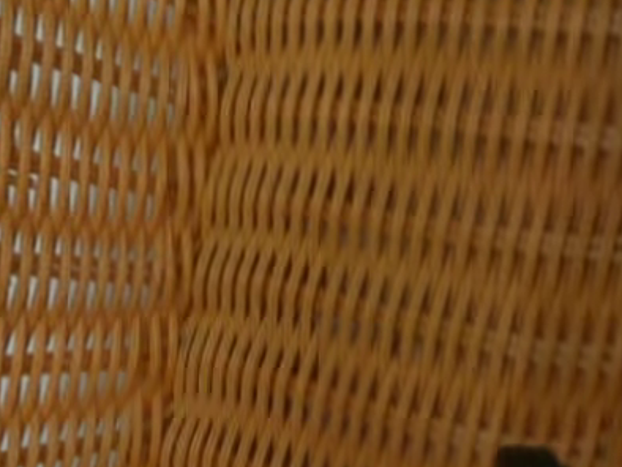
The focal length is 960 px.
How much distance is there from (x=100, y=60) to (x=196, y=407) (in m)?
0.095

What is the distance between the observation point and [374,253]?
24.0cm

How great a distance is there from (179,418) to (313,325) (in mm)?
52

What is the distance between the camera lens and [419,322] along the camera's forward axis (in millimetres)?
234

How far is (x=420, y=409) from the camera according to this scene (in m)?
0.233

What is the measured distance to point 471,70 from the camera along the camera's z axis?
0.759ft

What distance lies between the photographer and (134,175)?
0.263 m

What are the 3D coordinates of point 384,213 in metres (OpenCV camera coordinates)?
(0.018, -0.005, 0.240)

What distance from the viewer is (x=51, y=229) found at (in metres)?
0.249

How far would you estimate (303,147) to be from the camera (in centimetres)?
25.2

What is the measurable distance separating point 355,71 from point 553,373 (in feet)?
0.294

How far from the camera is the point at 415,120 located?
23.9cm

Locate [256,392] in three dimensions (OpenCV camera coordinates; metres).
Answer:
(-0.014, 0.042, 0.255)

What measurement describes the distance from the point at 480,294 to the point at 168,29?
11.0 cm

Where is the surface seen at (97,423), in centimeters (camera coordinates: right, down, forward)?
(-5.7, 5.1, 26.3)

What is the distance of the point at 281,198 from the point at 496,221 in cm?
5.9

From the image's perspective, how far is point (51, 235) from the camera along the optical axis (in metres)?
0.249

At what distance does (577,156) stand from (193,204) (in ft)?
0.350
